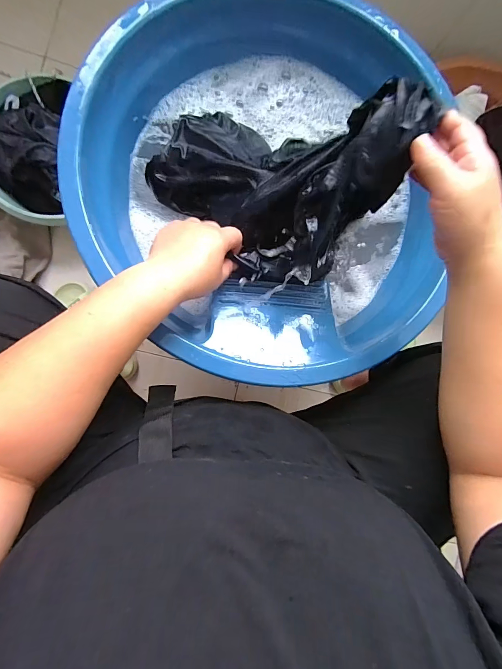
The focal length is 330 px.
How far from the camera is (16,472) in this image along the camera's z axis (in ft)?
0.770

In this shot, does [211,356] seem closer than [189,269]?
No

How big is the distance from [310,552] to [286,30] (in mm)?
588

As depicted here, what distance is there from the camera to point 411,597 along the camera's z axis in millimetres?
176

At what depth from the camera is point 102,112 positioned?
1.268 feet

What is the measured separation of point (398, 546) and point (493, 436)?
142 mm

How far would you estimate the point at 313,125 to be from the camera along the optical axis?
0.475m

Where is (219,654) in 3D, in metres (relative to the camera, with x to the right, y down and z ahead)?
(-0.014, 0.147, 0.151)

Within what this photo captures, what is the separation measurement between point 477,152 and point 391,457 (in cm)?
30.1

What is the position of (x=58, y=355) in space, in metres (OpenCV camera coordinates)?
(-0.146, 0.016, 0.251)

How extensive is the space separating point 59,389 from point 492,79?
1.057m

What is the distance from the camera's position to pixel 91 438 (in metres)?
0.328

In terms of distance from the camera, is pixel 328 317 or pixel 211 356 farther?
pixel 328 317

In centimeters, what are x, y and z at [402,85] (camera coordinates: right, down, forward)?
(12.8, -21.1, 28.0)

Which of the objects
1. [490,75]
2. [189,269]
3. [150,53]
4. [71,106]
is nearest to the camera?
[189,269]

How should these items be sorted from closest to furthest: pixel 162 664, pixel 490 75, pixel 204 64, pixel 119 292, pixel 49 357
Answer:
pixel 162 664
pixel 49 357
pixel 119 292
pixel 204 64
pixel 490 75

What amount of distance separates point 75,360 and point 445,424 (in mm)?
335

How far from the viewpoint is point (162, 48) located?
40.7 centimetres

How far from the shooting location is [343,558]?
0.606 ft

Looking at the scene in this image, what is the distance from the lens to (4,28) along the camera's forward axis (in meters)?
0.960

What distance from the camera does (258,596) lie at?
0.556 feet

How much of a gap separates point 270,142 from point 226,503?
1.515 feet

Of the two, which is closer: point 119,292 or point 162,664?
point 162,664
